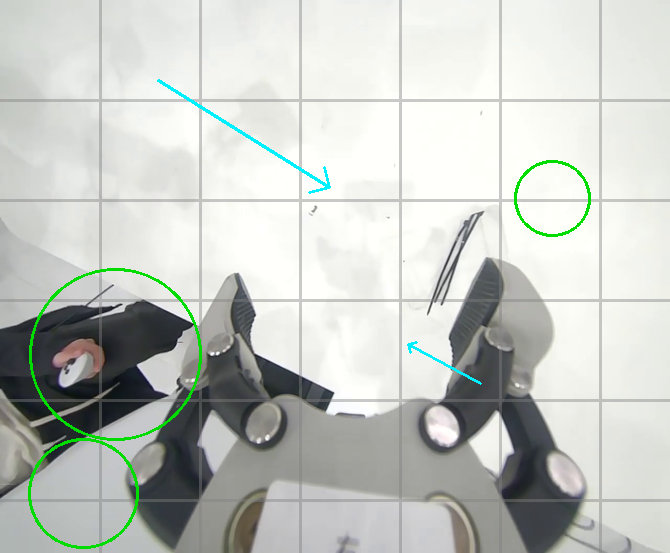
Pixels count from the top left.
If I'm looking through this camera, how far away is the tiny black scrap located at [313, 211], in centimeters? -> 23.9
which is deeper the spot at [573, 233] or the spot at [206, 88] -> spot at [206, 88]
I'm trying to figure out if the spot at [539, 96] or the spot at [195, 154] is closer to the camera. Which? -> spot at [539, 96]
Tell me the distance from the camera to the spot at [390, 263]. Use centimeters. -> 23.5
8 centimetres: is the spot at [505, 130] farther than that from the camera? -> Yes.
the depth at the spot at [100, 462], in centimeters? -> 22.6
